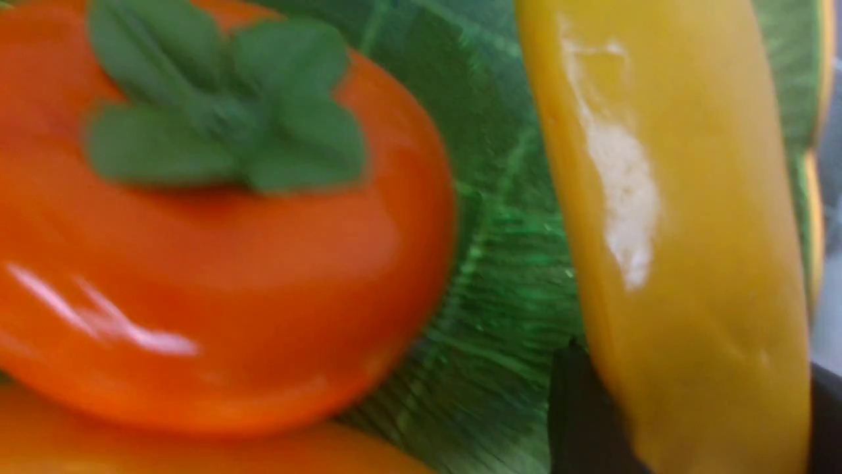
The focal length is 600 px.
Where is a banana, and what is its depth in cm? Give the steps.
Pixel: (684, 197)
Opposite edges: (572, 252), (793, 213)
Size in the image = √((793 - 572)² + (252 - 213)²) = 224 px
Physical size ≈ 3.2 cm
Distance = focal length × physical size / size in the image = 600 × 3.2 / 224 = 8.6 cm
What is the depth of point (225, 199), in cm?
8.2
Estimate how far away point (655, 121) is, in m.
0.081
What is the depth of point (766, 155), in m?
0.083
